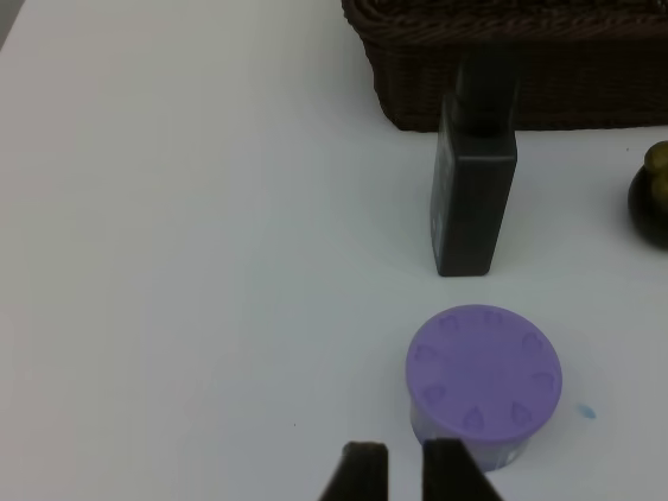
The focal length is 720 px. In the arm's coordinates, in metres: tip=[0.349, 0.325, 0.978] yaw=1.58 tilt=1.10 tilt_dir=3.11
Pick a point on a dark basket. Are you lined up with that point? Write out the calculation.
Dark basket: pixel (557, 83)
Where the gripper would land if lowered vertically: below the image
Gap right in the image ~ 0.127 m
Gap up in the image ~ 0.355 m
Image right, in the arm's axes = (cos(yaw), sin(yaw)) = (cos(1.58), sin(1.58)) = (-0.009, 1.000)
Image up, in the arm's axes = (-sin(yaw), cos(yaw)) = (-1.000, -0.009)
Move = gap right * image right + gap up * image up = 0.127 * (-0.009, 1.000) + 0.355 * (-1.000, -0.009) = (-0.356, 0.124) m
Target = tip + move = (0.349, 0.325) + (-0.356, 0.124) = (-0.007, 0.449) m
Distance to move = sqrt((-0.356)**2 + 0.124**2) = 0.377 m
Lined up (within 0.02 m)? 0.377 >= 0.02, so no
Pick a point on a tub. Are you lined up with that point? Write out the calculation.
Tub: pixel (484, 378)
Where the gripper would land if lowered vertically: below the image
Gap right in the image ~ 0.059 m
Gap up in the image ~ 0.133 m
Image right, in the arm's axes = (cos(yaw), sin(yaw)) = (cos(1.58), sin(1.58)) = (-0.009, 1.000)
Image up, in the arm's axes = (-sin(yaw), cos(yaw)) = (-1.000, -0.009)
Move = gap right * image right + gap up * image up = 0.059 * (-0.009, 1.000) + 0.133 * (-1.000, -0.009) = (-0.134, 0.058) m
Target = tip + move = (0.349, 0.325) + (-0.134, 0.058) = (0.215, 0.383) m
Distance to move = sqrt((-0.134)**2 + 0.058**2) = 0.146 m
Lined up (within 0.02 m)? 0.146 >= 0.02, so no
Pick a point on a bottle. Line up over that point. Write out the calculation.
Bottle: pixel (474, 196)
Where the gripper would land if lowered vertically: below the image
Gap right in the image ~ 0.058 m
Gap up in the image ~ 0.229 m
Image right, in the arm's axes = (cos(yaw), sin(yaw)) = (cos(1.58), sin(1.58)) = (-0.009, 1.000)
Image up, in the arm's axes = (-sin(yaw), cos(yaw)) = (-1.000, -0.009)
Move = gap right * image right + gap up * image up = 0.058 * (-0.009, 1.000) + 0.229 * (-1.000, -0.009) = (-0.230, 0.056) m
Target = tip + move = (0.349, 0.325) + (-0.230, 0.056) = (0.119, 0.381) m
Distance to move = sqrt((-0.230)**2 + 0.056**2) = 0.237 m
Already lined up (within 0.02 m)? 0.237 >= 0.02, so no
